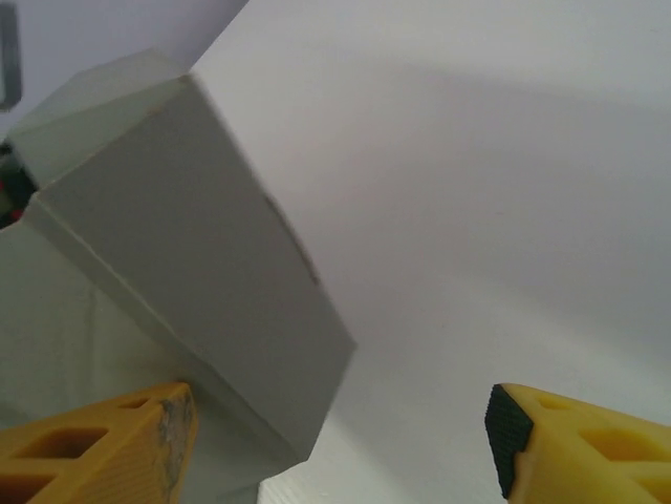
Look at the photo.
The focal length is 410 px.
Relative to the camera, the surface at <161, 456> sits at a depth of 8.0 cm.
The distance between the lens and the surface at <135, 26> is 61.5 cm.
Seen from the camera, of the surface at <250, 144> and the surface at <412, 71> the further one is the surface at <250, 144>.
